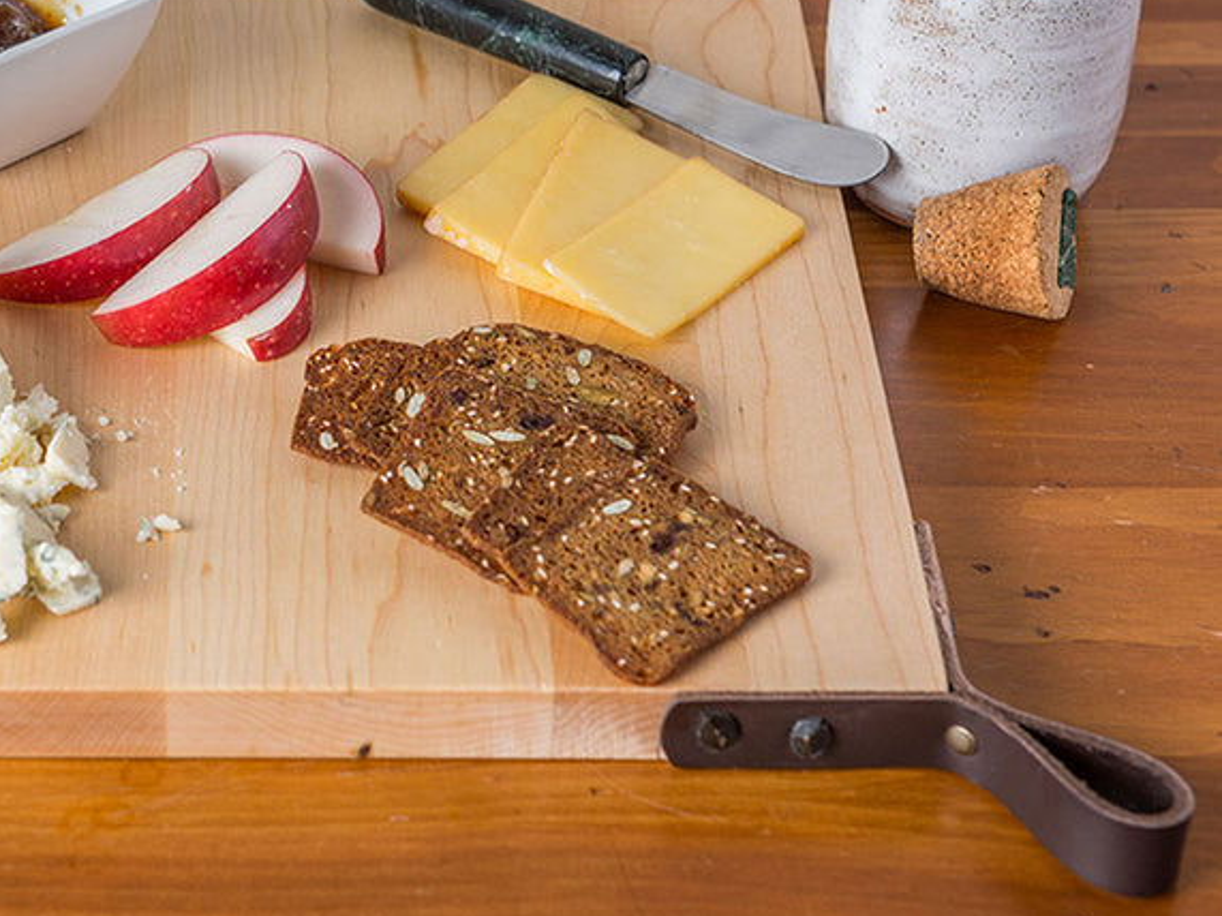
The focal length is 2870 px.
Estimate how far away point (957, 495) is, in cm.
69.1
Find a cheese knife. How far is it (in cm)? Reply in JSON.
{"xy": [611, 69], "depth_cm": 77.6}
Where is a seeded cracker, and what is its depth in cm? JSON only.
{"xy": [634, 555], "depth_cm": 64.5}
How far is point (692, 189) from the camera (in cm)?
74.6
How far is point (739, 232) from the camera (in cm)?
73.7
